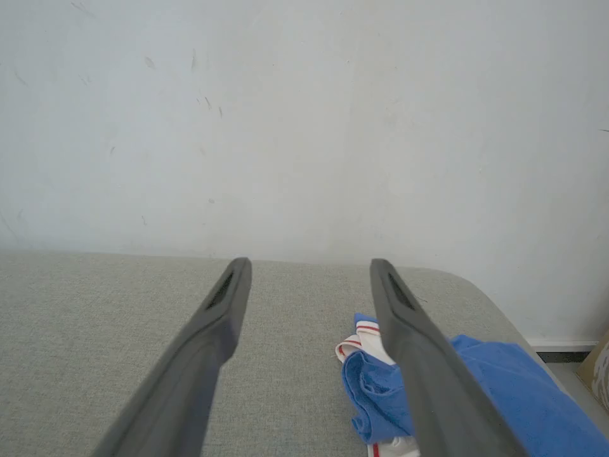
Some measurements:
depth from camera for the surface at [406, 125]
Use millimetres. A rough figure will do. About 498 millimeters
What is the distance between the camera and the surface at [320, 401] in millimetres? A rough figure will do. About 270 millimeters
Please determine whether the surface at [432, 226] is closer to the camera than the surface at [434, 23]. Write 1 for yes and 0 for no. 0
